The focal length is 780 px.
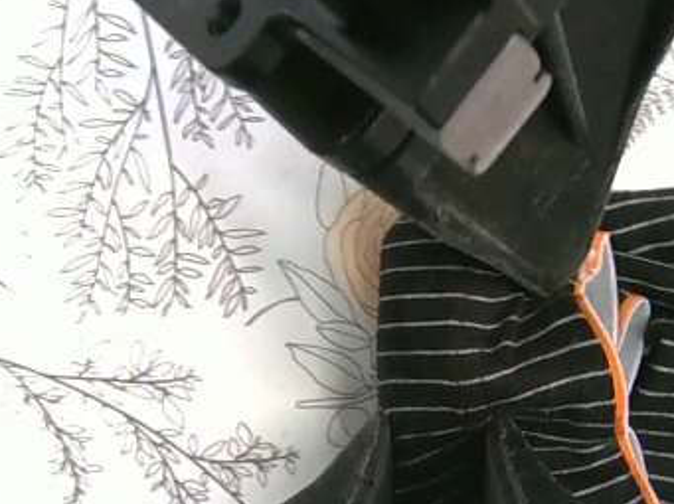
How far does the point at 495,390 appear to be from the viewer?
0.136 metres

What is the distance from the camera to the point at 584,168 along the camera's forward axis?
11.4cm

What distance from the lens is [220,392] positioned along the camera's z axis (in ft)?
0.538

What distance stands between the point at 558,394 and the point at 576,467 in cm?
1.4

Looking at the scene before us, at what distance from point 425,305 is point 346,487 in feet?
0.146

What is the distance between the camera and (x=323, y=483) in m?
0.107

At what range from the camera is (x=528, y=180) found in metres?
0.104

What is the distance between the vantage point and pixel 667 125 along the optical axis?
0.157m

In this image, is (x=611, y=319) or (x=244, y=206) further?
(x=244, y=206)

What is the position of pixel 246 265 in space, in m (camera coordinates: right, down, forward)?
(-0.018, 0.003, 0.166)

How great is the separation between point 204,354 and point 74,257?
34mm

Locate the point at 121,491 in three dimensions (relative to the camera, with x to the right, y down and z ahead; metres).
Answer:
(-0.045, 0.050, 0.165)

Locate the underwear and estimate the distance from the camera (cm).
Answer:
(461,390), 13.7 cm

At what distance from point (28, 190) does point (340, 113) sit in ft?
0.394

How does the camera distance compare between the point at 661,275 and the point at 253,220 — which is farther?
the point at 253,220

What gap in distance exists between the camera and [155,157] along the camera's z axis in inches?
6.70

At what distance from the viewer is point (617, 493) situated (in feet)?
0.432

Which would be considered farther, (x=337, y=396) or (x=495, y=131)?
(x=337, y=396)
